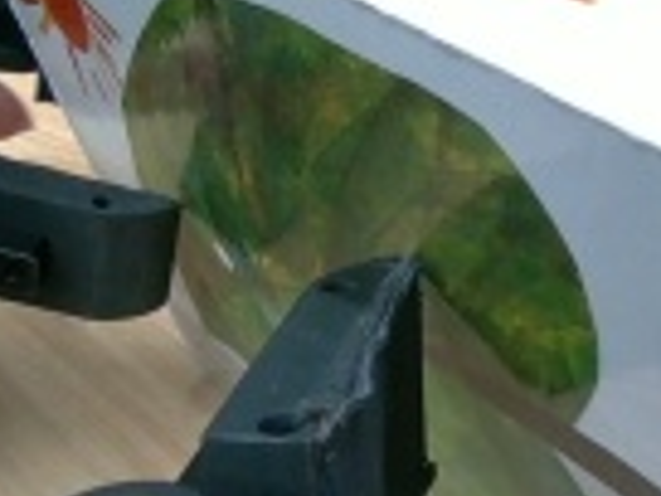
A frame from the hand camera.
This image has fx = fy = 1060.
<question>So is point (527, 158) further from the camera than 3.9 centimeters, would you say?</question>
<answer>yes</answer>
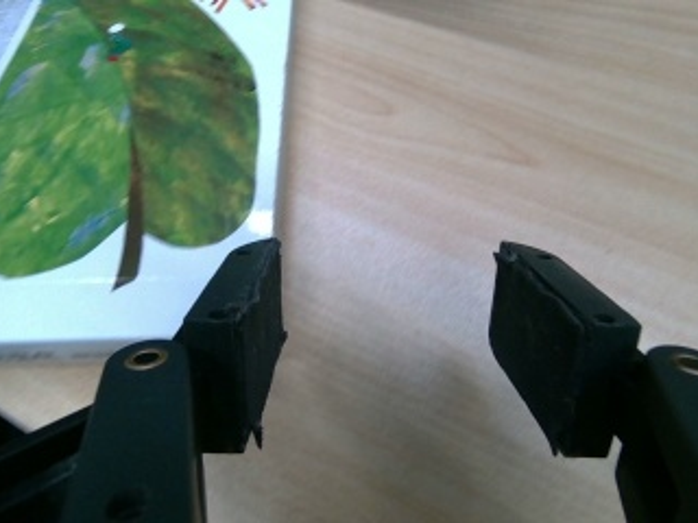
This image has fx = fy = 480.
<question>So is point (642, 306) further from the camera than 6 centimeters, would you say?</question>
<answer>yes</answer>
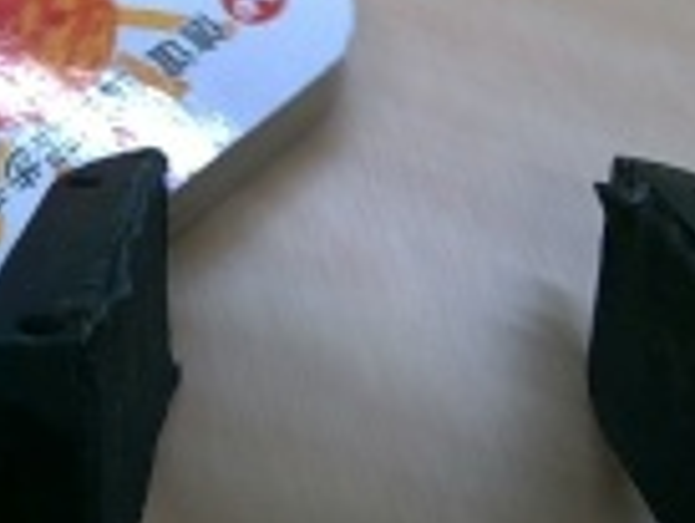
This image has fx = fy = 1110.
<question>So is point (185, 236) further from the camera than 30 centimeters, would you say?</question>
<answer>no</answer>
